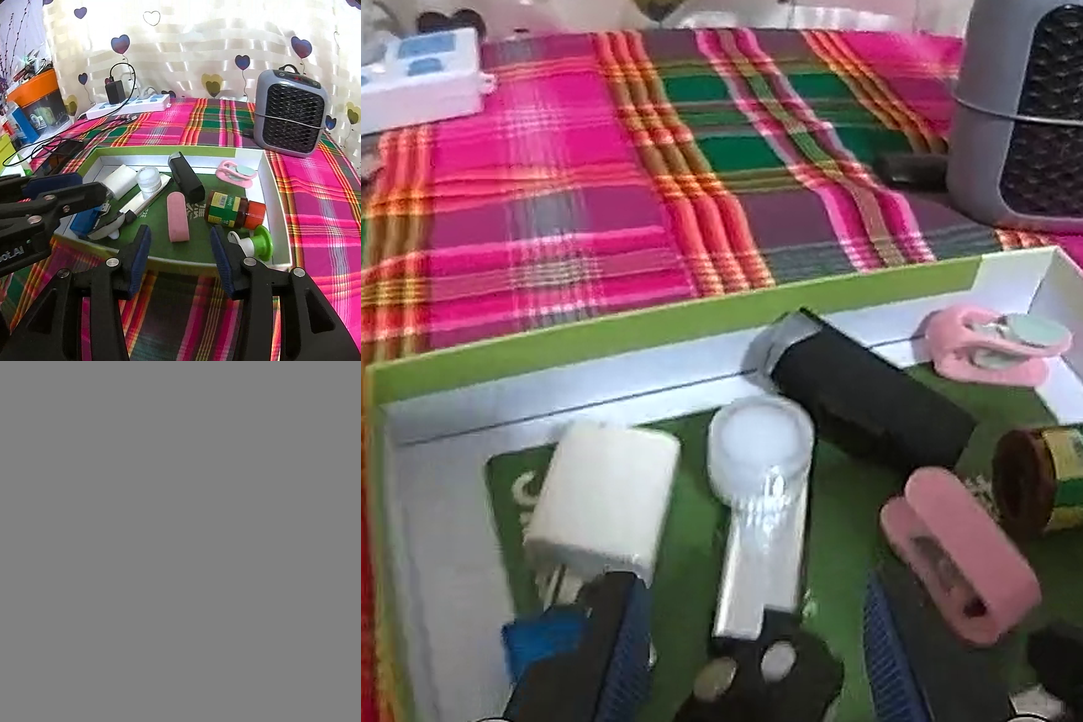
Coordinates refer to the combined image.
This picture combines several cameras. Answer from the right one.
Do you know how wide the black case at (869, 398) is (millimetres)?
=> 29 mm
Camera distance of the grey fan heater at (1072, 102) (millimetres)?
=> 276 mm
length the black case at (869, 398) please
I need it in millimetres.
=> 73 mm
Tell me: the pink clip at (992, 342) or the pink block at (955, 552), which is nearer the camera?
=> the pink block
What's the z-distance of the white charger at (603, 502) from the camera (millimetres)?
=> 187 mm
